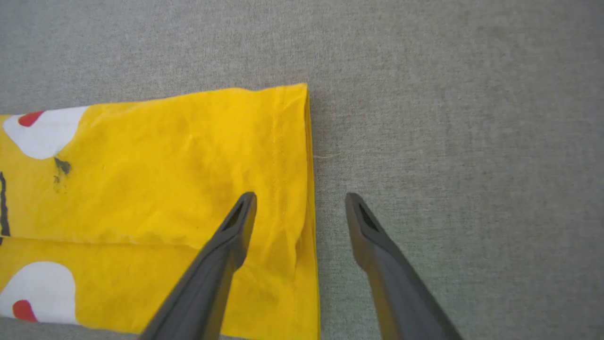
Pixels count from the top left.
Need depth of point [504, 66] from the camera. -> That's 13.2 centimeters.
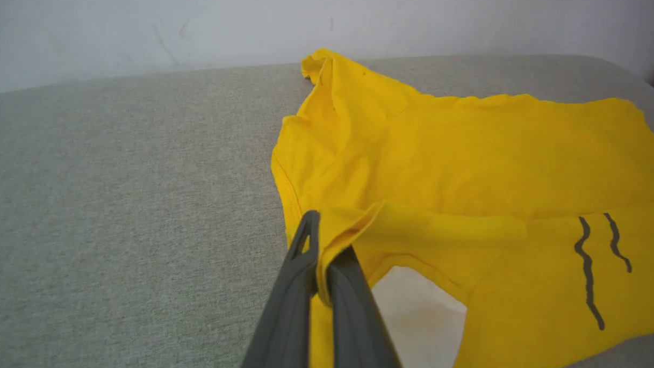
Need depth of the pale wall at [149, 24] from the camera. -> That's 37.8 centimeters.
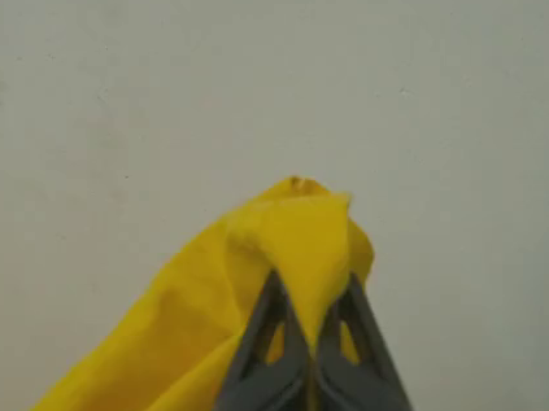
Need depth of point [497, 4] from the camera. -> That's 23.1 centimeters.
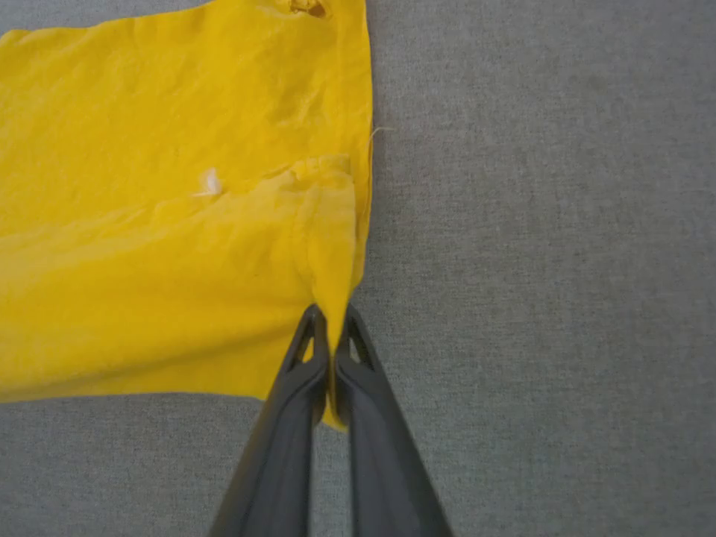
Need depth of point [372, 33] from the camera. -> That's 19.9 centimeters.
